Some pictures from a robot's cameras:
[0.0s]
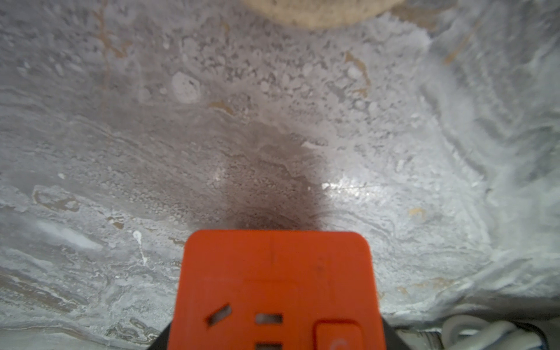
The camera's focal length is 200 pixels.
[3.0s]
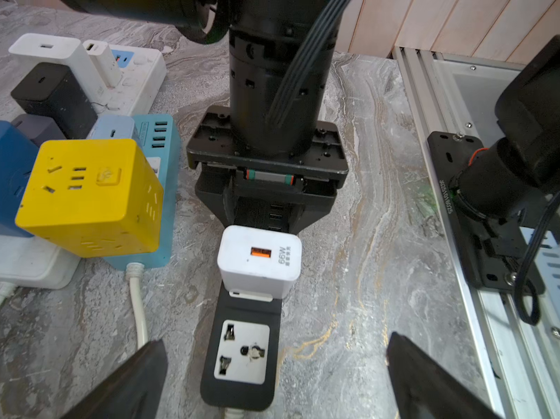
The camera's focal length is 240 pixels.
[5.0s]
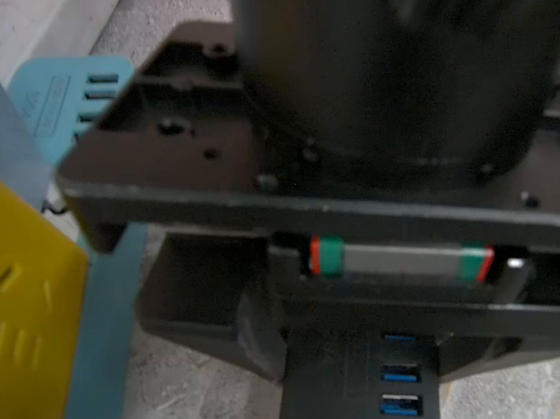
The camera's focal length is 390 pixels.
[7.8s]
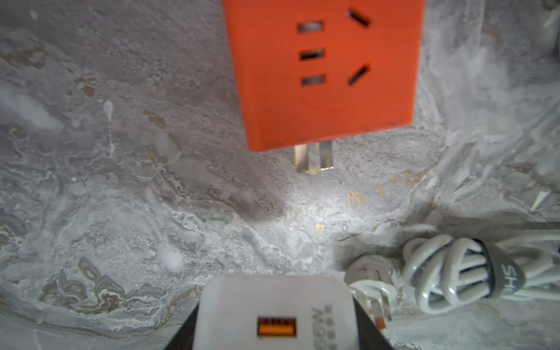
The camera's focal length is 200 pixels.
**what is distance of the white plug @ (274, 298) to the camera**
6.4 cm

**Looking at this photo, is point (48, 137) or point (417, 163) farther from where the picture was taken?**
point (417, 163)

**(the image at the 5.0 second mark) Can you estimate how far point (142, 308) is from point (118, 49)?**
21.2 cm

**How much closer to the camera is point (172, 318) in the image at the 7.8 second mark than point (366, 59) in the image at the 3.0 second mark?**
25.7 cm

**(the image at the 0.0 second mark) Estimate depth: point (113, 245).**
11.7 cm

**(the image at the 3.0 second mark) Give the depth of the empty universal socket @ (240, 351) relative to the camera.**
16.5 cm

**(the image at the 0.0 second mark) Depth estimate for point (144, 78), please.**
7.1 cm

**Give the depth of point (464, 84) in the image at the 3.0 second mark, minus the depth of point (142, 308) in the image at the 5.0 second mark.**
31.7 cm

